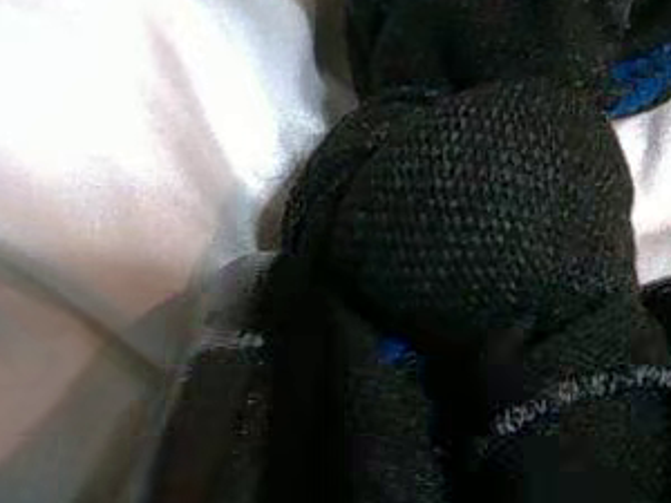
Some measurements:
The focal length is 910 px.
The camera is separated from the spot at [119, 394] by 10.8 centimetres.
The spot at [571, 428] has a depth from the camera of 7.1 centimetres.
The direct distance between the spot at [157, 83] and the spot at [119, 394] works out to 4.7 centimetres.
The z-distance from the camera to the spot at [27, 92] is 12.6 centimetres.
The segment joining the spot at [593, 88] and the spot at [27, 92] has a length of 7.5 centimetres.
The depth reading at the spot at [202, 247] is 11.9 centimetres.
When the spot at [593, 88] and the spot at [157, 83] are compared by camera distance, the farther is the spot at [157, 83].
